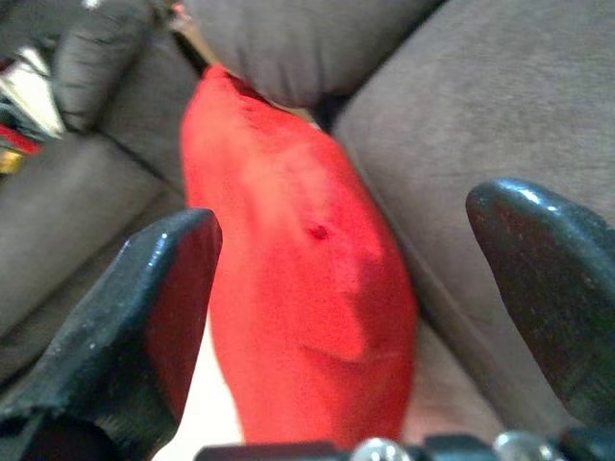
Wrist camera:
So how far away from us is pixel (490, 28) in this picture?
a) 0.19 metres
b) 0.33 metres
c) 0.10 metres
=> a
So how far away from us is pixel (404, 126) in this picture?
a) 0.12 metres
b) 0.21 metres
=> b
So how far away from us is pixel (150, 388) in this picture?
a) 0.06 metres
b) 0.10 metres
=> a
So how far away from us is pixel (559, 224) in this picture?
a) 0.07 metres
b) 0.11 metres
c) 0.18 metres
d) 0.28 metres
=> a
So how far away from us is pixel (233, 43) in this picture?
a) 0.17 metres
b) 0.47 metres
c) 0.28 metres
=> c
